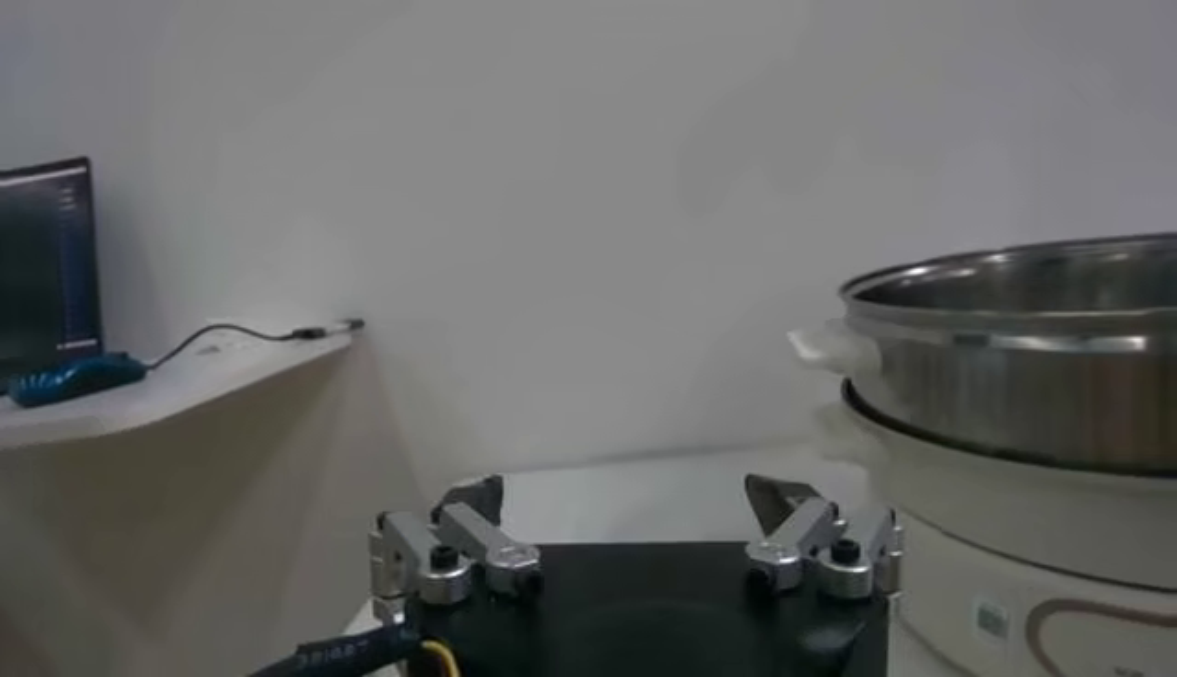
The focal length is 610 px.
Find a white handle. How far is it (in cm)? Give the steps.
Location: (832, 348)
Endpoints: (799, 357), (873, 341)
Apparent size = √((873 − 799)² + (357 − 341)²) = 76 px
Real size ≈ 4.3 cm
Depth = focal length × real size ÷ apparent size = 610 × 4.3 ÷ 76 = 34.5 cm
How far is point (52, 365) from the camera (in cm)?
74.0
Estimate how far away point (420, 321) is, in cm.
75.3
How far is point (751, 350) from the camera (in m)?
0.722
